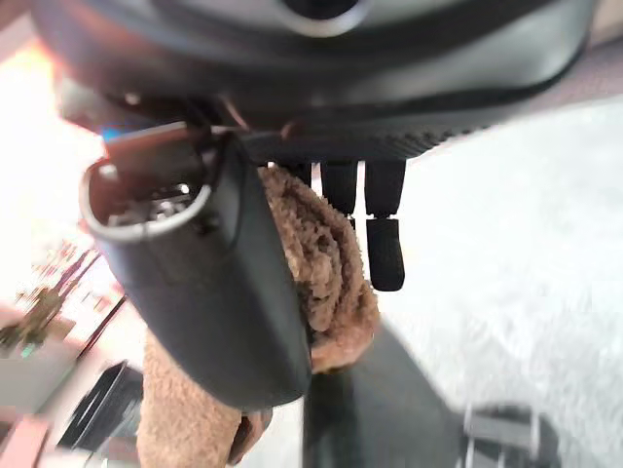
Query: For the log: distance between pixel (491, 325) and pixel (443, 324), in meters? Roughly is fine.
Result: Best guess: 0.07 meters.
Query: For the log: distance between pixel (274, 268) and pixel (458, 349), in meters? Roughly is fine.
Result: Best guess: 0.47 meters.
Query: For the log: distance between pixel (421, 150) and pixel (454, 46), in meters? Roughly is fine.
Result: Best guess: 0.04 meters.
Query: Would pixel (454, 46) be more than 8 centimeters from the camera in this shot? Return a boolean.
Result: False
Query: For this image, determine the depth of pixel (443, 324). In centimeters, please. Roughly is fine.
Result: Around 50 centimeters.
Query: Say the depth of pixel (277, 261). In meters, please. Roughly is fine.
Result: The camera is 0.07 meters from pixel (277, 261).
